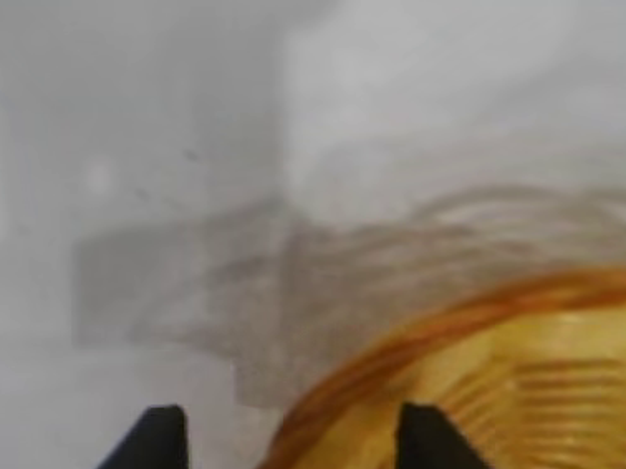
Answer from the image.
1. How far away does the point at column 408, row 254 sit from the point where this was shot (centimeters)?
That's 14.6 centimeters.
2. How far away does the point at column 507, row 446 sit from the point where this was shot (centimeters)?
That's 15.1 centimeters.
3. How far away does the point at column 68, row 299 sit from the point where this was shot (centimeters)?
That's 14.3 centimeters.
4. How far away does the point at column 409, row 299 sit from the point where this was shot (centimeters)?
That's 14.8 centimeters.
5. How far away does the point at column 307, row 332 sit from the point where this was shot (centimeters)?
That's 14.8 centimeters.
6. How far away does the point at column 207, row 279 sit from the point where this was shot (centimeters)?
That's 14.4 centimeters.
